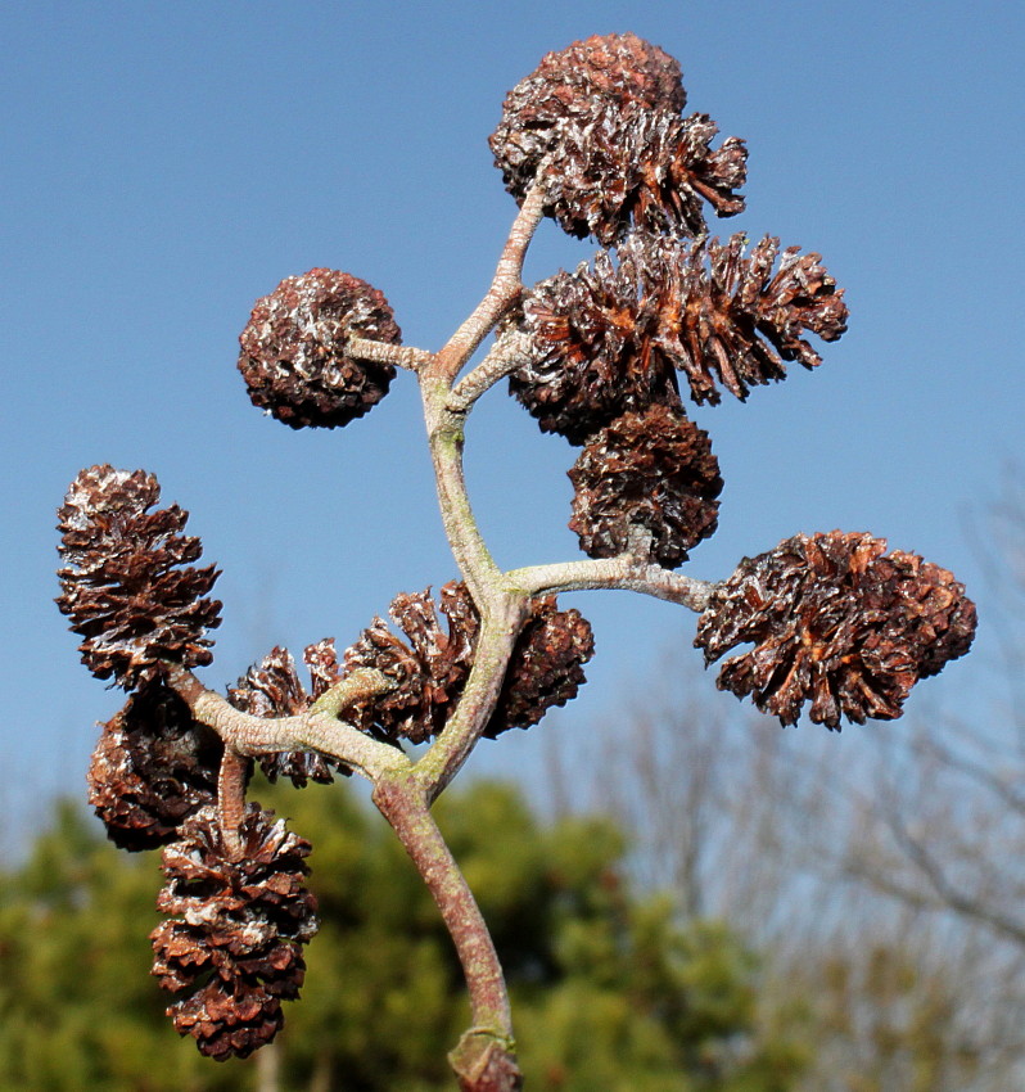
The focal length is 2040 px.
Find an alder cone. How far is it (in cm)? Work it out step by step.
Location: (834, 628)
Endpoints: (695, 641), (975, 618)
Apparent span = √((975 - 695)² + (641 - 618)²) = 281 px
Physical span ≈ 1.6 cm
Distance from the camera = focal length · physical span / apparent span = 2040 · 1.6 / 281 = 11.6 cm
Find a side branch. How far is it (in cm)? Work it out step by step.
Location: (296, 726)
Endpoints: (170, 685), (409, 759)
Apparent span = √((409 - 170)² + (759 - 685)²) = 250 px
Physical span ≈ 1.4 cm
Distance from the camera = focal length · physical span / apparent span = 2040 · 1.4 / 250 = 11.4 cm
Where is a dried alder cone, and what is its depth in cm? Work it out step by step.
Location: (669, 328)
Endpoints: (510, 377), (841, 289)
Apparent span = √((841 - 510)² + (377 - 289)²) = 342 px
Physical span ≈ 2.0 cm
Distance from the camera = focal length · physical span / apparent span = 2040 · 2.0 / 342 = 11.9 cm
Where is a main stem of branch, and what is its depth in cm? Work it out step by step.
Location: (466, 934)
Endpoints: (402, 775), (508, 1091)
Apparent span = √((508 - 402)² + (1091 - 775)²) = 333 px
Physical span ≈ 1.7 cm
Distance from the camera = focal length · physical span / apparent span = 2040 · 1.7 / 333 = 10.4 cm
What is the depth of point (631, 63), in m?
0.132
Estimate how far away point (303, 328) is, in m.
0.133
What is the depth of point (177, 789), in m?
0.124
